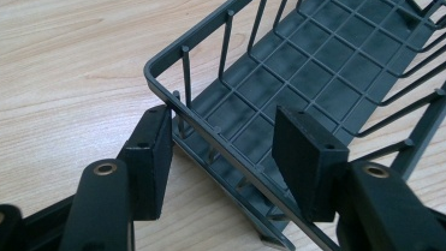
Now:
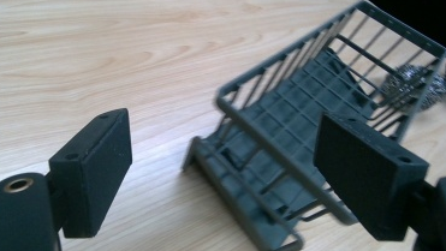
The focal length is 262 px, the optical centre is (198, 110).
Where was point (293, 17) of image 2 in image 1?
out of view
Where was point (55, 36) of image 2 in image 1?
[133, 21]
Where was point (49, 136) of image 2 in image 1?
hidden
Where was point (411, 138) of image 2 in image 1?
out of view
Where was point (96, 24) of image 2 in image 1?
out of view
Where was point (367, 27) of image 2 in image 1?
out of view
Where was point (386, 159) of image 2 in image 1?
on the gripper
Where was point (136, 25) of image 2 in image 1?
out of view
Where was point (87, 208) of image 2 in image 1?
on the gripper
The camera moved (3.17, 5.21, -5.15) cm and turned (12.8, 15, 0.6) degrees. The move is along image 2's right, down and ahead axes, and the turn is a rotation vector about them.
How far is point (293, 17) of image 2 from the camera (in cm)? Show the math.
Match in image 1: out of view, so can't triangulate
Depth ≈ 42.7 cm
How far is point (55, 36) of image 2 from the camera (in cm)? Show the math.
Match in image 1: (133, 21)
Lens distortion: small
Corrected for the turn = (133, 21) rotated by (-12.8, -15, -0.6) degrees = (58, 78)
Parallax in y = 78 − 36 = 42 px
Pixels from centre = 78 − 110 = -32 px
Depth = (focal length × move down − pixels from centre × move ahead) / parallax = (262 × 5.21 − (-32) × (-5.15)) / 42 = (1365.02 − 164.8) / 42 = 1200.22 / 42 = 28.6 cm
